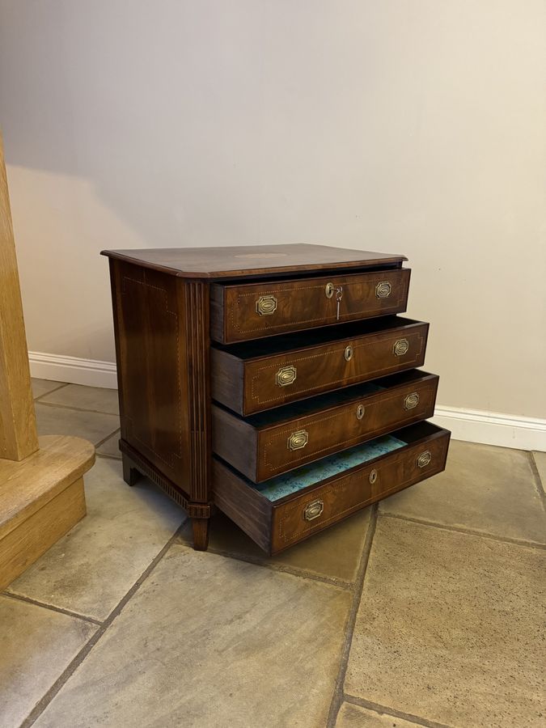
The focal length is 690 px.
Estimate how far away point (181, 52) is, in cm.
275.2
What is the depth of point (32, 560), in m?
1.999
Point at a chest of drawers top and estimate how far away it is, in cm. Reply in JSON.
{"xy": [252, 260], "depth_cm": 200.0}
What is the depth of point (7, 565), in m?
1.901
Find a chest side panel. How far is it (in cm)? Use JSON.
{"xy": [153, 367], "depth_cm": 206.9}
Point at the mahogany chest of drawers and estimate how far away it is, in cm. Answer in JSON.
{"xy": [271, 383], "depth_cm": 182.9}
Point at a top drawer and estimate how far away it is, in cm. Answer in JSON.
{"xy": [302, 303], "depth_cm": 189.4}
